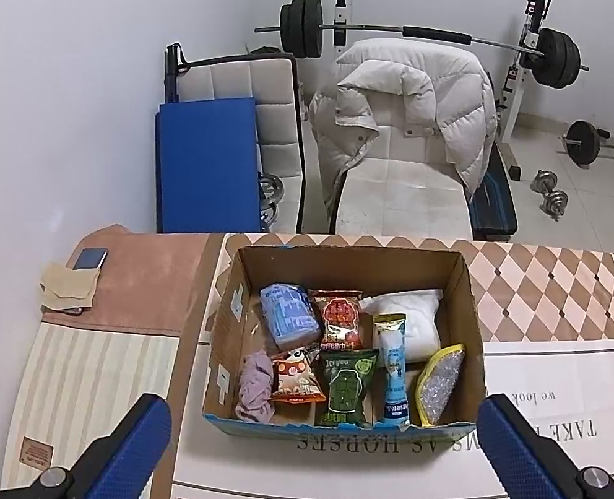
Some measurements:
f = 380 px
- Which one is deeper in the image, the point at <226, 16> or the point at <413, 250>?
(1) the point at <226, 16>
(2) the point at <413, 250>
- 1
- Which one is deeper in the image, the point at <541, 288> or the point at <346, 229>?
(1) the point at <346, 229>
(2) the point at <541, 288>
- 1
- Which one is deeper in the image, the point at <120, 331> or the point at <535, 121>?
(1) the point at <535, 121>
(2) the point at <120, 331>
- 1
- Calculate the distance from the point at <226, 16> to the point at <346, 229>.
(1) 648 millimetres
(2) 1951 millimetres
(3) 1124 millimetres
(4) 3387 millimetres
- 3
